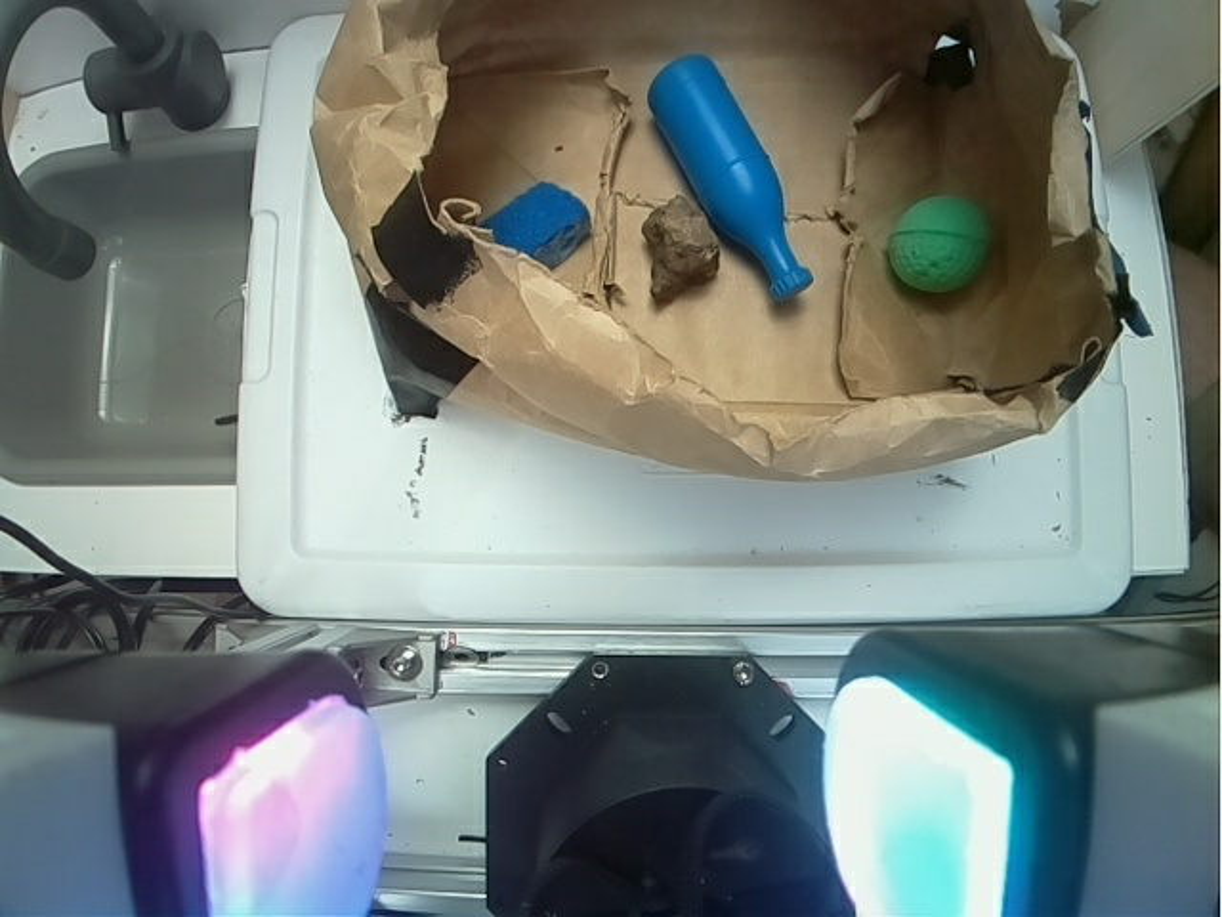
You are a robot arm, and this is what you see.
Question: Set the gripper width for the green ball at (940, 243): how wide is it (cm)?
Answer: roughly 4.0 cm

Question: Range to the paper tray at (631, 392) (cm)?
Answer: roughly 16.0 cm

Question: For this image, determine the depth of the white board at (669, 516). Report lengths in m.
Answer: roughly 0.276 m

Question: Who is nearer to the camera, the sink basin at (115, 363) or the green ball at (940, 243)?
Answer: the green ball

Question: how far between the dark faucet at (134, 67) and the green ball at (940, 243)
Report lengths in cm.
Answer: roughly 37.3 cm

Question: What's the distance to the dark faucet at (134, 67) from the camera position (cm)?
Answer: roughly 27.5 cm

